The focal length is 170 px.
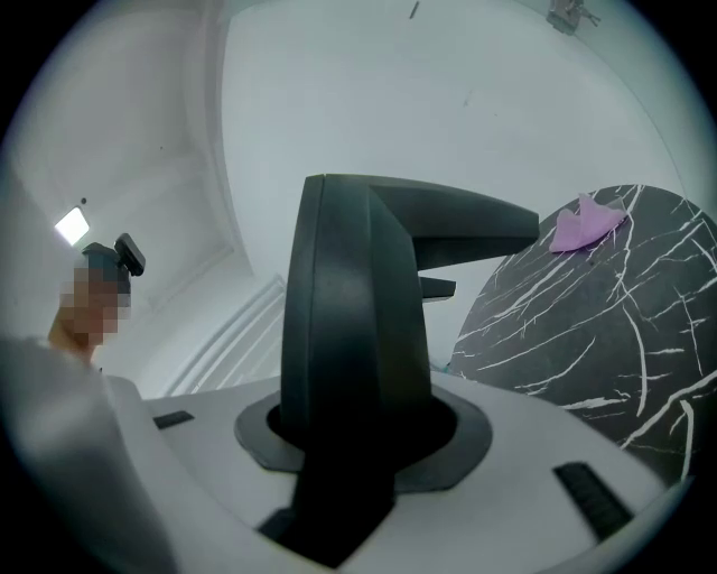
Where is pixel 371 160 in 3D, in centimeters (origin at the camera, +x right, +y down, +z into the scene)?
(4.3, -48.9, 58.4)

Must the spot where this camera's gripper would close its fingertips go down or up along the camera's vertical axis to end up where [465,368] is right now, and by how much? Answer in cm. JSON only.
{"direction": "down", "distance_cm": 21.8}

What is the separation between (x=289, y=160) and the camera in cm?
72.1

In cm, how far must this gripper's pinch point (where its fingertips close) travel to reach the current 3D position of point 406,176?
68.2

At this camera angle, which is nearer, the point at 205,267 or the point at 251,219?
the point at 251,219

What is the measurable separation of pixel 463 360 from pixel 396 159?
758 mm

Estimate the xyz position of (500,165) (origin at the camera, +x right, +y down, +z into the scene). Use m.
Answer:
(0.454, -0.388, 0.389)

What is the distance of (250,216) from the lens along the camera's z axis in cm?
119.3

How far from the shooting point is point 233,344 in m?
1.346

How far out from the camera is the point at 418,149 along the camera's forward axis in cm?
48.5

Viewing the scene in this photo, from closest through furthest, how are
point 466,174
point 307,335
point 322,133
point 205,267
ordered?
point 307,335 < point 466,174 < point 322,133 < point 205,267

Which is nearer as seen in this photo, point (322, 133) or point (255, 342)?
point (322, 133)

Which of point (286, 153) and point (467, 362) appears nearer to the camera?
point (467, 362)

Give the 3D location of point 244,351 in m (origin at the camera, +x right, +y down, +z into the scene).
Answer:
(-1.203, 0.699, 1.493)

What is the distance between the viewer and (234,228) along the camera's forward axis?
66.93 inches

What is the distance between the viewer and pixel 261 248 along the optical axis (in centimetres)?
142.8

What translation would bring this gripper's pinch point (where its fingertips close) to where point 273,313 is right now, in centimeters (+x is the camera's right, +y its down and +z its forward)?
(-100.5, 28.7, 173.1)

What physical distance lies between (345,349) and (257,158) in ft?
4.019

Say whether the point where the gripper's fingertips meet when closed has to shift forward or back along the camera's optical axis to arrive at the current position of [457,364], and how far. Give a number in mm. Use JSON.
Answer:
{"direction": "forward", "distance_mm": 403}

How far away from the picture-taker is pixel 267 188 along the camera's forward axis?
0.916 m

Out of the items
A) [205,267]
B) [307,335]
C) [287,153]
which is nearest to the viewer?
[307,335]

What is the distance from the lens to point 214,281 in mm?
1787

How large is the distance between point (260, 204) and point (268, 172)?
29.3 cm

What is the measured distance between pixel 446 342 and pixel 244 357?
73.01 inches

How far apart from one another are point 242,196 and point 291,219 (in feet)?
1.787

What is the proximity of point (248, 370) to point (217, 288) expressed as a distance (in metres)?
1.101

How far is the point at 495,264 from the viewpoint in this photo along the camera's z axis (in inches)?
23.34
